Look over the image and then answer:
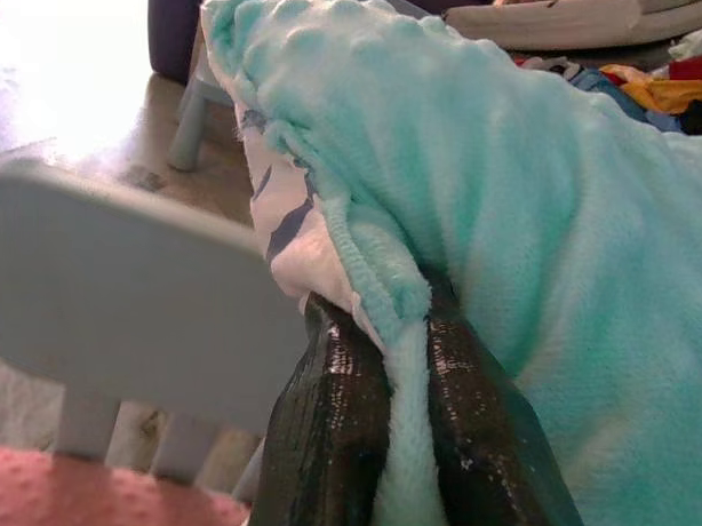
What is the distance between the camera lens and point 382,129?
0.334 feet

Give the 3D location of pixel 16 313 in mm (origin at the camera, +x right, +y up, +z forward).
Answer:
(-244, -37, 342)

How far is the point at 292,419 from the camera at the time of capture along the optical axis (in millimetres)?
62

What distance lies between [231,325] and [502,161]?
286mm

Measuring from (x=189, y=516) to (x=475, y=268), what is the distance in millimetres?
460

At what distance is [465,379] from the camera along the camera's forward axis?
0.062 m

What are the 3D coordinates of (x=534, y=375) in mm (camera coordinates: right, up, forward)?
(34, -21, 87)

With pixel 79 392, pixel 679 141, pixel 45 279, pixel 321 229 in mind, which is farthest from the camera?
pixel 79 392

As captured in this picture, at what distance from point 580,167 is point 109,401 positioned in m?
0.421

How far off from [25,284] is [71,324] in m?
0.042

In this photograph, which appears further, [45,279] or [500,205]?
[45,279]

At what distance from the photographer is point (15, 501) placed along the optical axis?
40.2 centimetres

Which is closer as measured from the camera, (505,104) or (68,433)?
(505,104)

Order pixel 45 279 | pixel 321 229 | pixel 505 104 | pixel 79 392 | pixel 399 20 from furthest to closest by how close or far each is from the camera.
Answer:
pixel 79 392 → pixel 45 279 → pixel 399 20 → pixel 505 104 → pixel 321 229

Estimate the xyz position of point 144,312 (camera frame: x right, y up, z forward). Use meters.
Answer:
(-0.150, -0.036, 0.341)

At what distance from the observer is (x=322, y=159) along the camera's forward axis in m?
0.101

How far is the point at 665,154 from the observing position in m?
0.128

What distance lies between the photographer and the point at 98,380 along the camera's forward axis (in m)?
0.384

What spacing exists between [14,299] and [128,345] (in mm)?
83

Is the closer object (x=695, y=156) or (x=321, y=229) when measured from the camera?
(x=321, y=229)

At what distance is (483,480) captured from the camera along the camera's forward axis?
0.054m

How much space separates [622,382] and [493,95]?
2.73 inches

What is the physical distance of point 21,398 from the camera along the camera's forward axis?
0.798 meters
